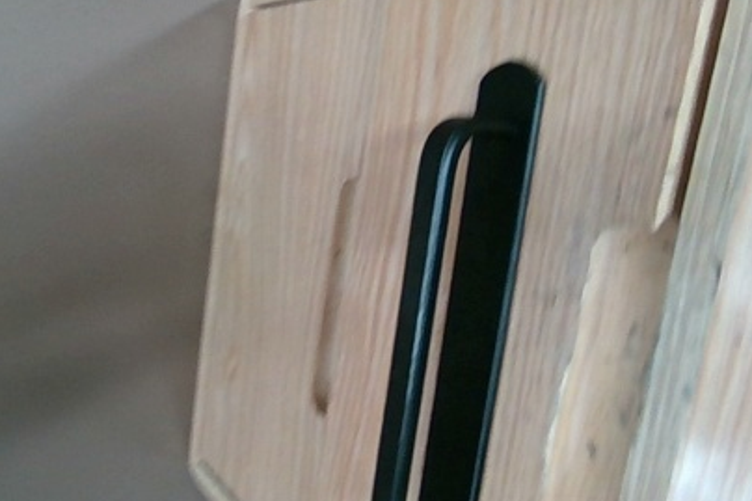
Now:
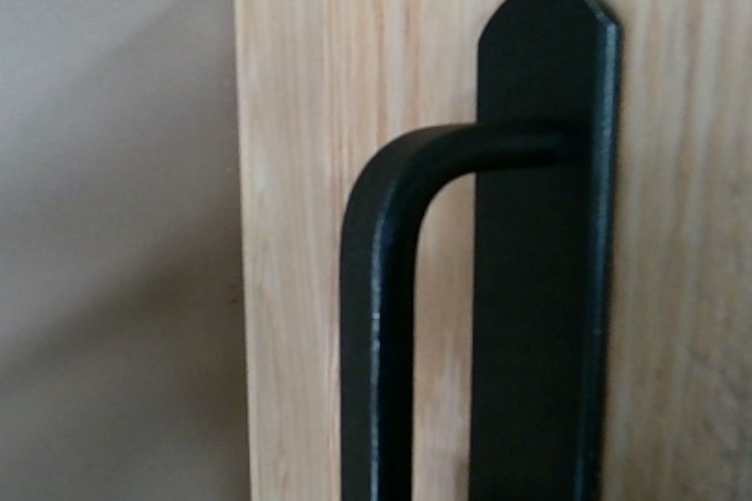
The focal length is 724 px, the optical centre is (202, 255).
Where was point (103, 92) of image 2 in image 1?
[130, 71]
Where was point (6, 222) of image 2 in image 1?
[45, 156]
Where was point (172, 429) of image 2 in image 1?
[139, 335]
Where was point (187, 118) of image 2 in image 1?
[186, 101]
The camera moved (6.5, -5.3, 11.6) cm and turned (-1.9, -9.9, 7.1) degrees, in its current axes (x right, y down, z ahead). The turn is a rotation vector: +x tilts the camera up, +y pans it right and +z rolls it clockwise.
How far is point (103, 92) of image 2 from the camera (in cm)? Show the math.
Same point in image 1: (130, 71)
Lens distortion: small
Corrected for the turn = (130, 71) rotated by (1.9, 9.9, -7.1) degrees = (231, 49)
Disparity in x = 231 - 103 = 128 px
Pixels from centre = 231 - 202 = 29 px
Depth = (focal length × move right - pixels from centre × move ahead) / disparity = (724 × 6.5 - 29 × 11.6) / 128 = (4706 - 336.4) / 128 = 4369.6 / 128 = 34.1 cm
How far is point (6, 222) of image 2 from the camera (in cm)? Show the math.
Same point in image 1: (45, 156)
Lens distortion: small
Corrected for the turn = (45, 156) rotated by (1.9, 9.9, -7.1) degrees = (160, 146)
Disparity in x = 160 - 6 = 154 px
Pixels from centre = 160 - 202 = -42 px
Depth = (focal length × move right - pixels from centre × move ahead) / disparity = (724 × 6.5 - (-42) × 11.6) / 154 = (4706 - (-487.2)) / 154 = 5193.2 / 154 = 33.7 cm
